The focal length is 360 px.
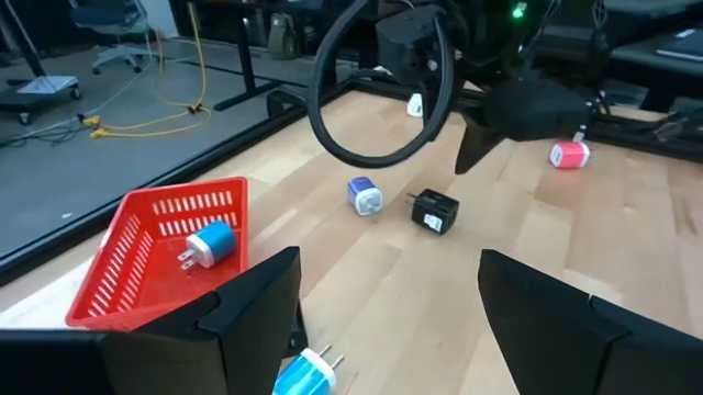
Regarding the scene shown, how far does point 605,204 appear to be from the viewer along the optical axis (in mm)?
420

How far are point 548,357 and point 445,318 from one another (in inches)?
9.33

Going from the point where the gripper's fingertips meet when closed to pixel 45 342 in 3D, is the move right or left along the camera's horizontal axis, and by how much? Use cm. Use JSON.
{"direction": "left", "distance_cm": 4.1}

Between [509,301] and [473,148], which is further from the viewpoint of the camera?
[473,148]

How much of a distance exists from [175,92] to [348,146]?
3.29 metres

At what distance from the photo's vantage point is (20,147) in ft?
7.95

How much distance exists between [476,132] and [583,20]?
0.35m

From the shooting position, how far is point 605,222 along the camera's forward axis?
394 millimetres

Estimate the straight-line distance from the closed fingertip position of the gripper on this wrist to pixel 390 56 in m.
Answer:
0.18

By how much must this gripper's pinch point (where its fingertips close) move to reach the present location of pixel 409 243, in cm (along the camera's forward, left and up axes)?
(26.2, -4.7, -2.4)

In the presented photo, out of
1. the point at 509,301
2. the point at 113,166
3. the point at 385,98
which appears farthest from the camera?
the point at 113,166

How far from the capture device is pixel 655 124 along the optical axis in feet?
1.67

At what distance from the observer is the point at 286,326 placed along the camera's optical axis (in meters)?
0.09

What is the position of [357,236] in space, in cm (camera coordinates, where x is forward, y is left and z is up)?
(38.0, -0.3, -3.7)

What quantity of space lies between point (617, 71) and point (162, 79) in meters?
3.87

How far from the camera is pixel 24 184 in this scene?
81.08 inches

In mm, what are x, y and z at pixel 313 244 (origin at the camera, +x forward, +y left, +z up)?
(371, 43, -44)

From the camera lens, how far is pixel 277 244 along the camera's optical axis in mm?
371

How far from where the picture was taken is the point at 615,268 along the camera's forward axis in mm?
340

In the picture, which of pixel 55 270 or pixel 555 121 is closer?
pixel 555 121

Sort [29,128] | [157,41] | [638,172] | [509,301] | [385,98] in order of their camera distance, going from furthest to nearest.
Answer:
1. [157,41]
2. [29,128]
3. [385,98]
4. [638,172]
5. [509,301]

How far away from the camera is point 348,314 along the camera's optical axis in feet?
0.99

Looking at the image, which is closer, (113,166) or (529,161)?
(529,161)

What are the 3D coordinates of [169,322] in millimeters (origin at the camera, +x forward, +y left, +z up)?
(61, 32, -21)

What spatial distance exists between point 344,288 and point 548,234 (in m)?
0.23

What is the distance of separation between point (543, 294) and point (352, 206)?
34.9 cm

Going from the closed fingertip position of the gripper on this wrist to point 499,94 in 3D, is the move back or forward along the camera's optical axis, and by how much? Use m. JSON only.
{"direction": "forward", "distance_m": 0.136}
